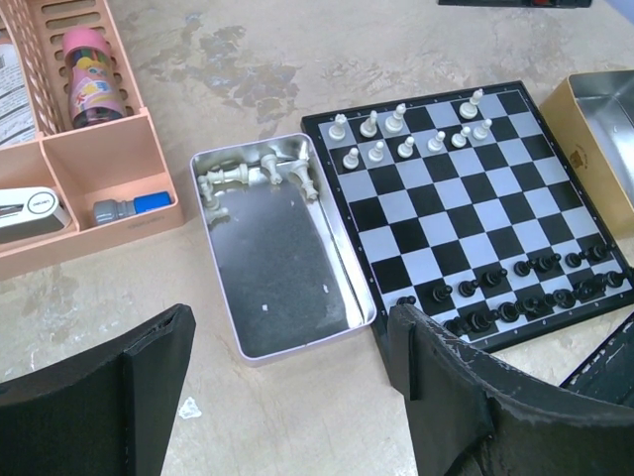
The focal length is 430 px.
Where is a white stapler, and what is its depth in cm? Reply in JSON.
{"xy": [24, 212], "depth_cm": 33.5}
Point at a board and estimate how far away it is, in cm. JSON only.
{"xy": [479, 207], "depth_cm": 43.7}
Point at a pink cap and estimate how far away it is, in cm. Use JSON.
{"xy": [82, 37], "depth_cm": 41.8}
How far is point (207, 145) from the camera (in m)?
0.443
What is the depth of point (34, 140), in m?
0.322
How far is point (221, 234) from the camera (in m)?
0.404
